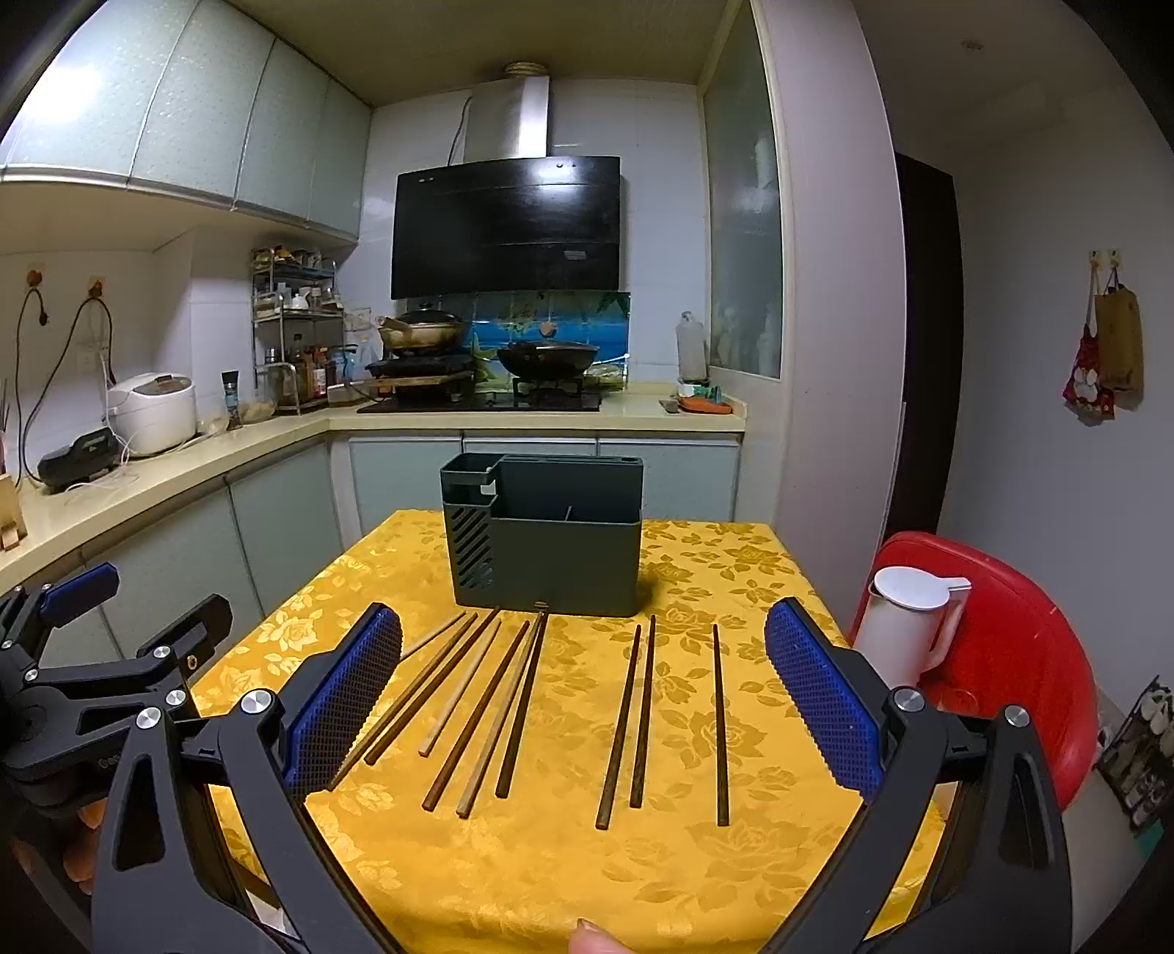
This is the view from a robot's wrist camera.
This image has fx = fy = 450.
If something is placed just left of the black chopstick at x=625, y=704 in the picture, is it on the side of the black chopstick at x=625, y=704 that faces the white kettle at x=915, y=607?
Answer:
no
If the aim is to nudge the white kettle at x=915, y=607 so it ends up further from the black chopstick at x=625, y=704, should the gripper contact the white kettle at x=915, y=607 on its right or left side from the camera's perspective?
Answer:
left
